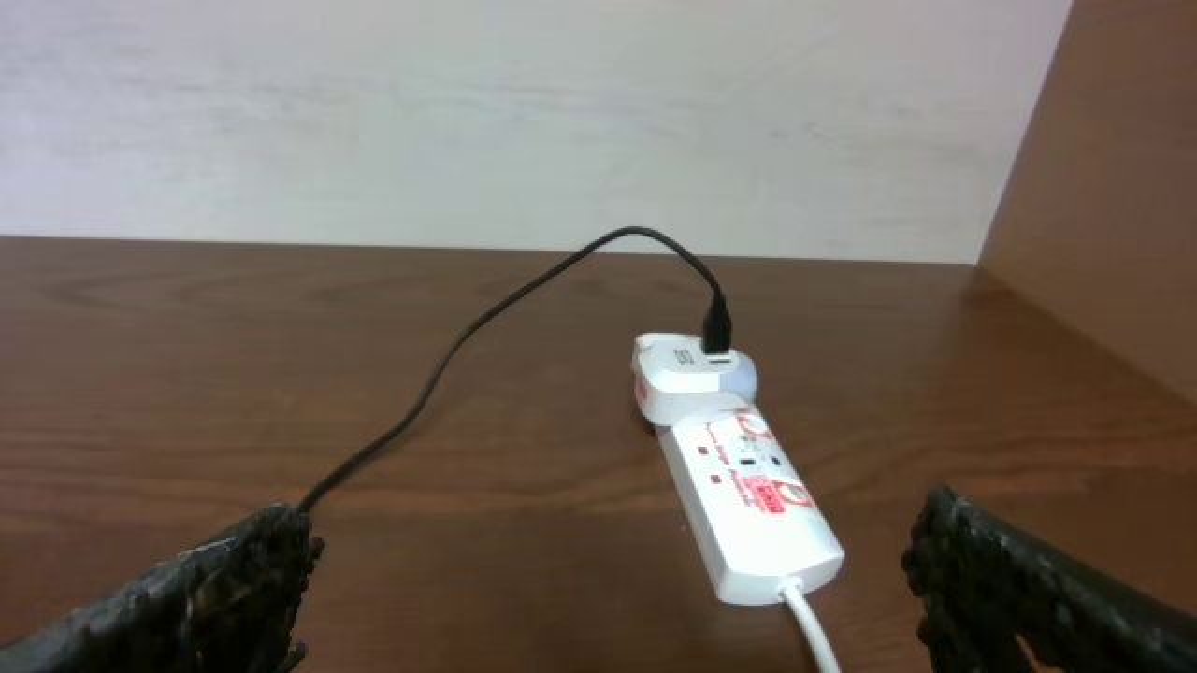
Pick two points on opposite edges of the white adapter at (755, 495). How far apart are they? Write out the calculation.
Real span ≈ 6.5 cm
Edges: (691, 522), (798, 478)
Apparent span = √((798 − 691)² + (522 − 478)²) = 116 px
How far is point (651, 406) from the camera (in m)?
0.351
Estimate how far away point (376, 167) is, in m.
0.563
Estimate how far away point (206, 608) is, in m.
0.070
